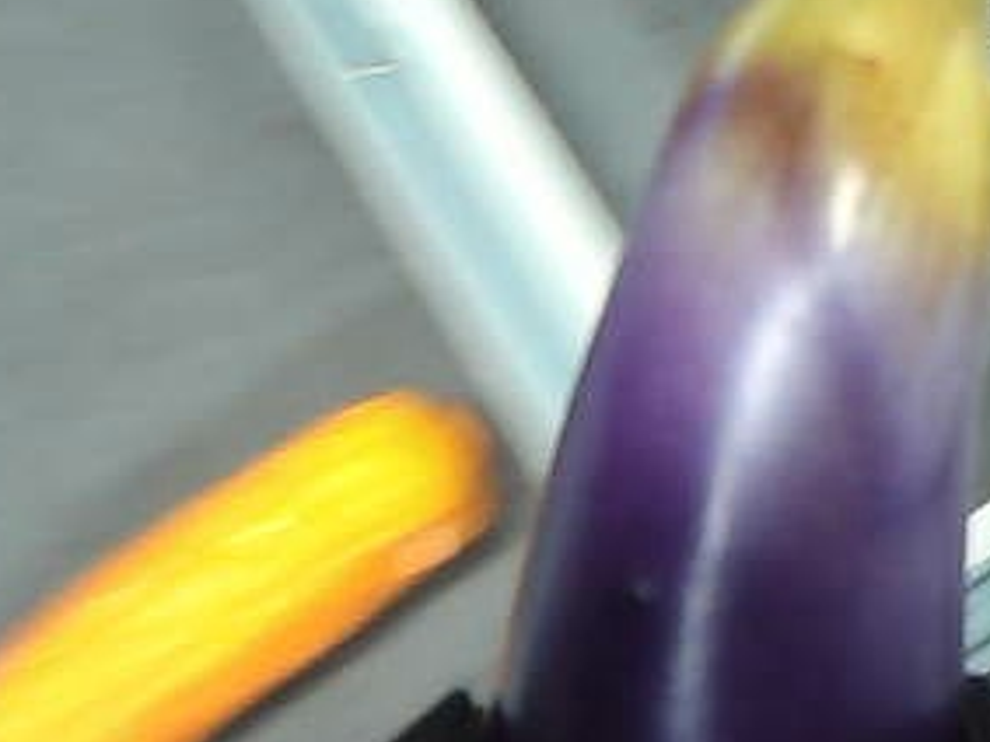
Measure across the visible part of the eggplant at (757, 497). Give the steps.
Actual size ≈ 2.8 cm
Edges: (550, 481), (965, 514)
Size in the image = sqrt((965 - 550)^2 + (514 - 481)^2) = 416 px
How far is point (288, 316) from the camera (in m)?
0.409
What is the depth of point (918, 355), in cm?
10.2
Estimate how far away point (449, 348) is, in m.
0.415
